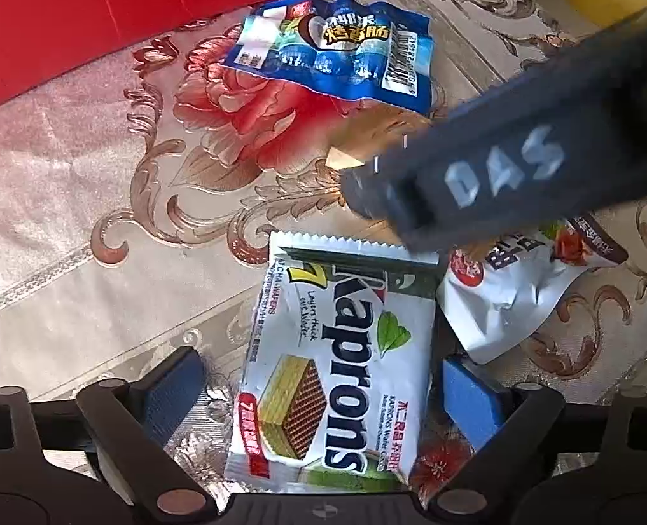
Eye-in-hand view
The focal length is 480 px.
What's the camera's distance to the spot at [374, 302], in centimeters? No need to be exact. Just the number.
15
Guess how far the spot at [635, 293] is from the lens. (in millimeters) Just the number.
178
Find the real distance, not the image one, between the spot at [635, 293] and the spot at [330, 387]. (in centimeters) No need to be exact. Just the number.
14
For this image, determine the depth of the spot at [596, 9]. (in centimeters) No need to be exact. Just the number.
61
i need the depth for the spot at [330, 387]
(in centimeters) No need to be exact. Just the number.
14
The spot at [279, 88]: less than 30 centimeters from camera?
Yes
